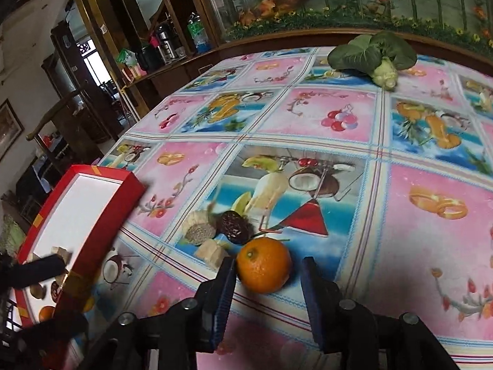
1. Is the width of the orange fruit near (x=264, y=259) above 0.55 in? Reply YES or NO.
YES.
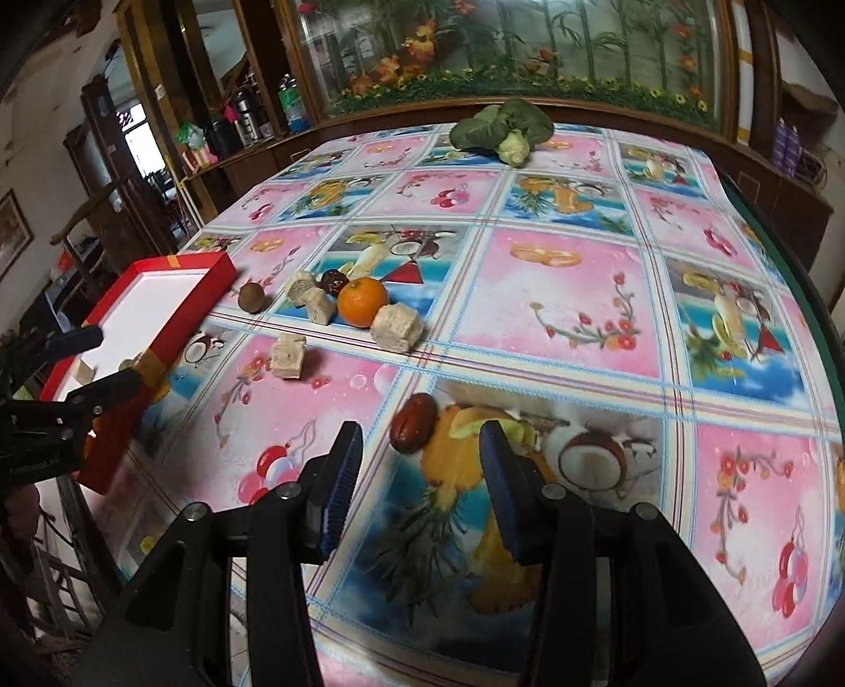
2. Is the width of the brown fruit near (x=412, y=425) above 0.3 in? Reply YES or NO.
YES.
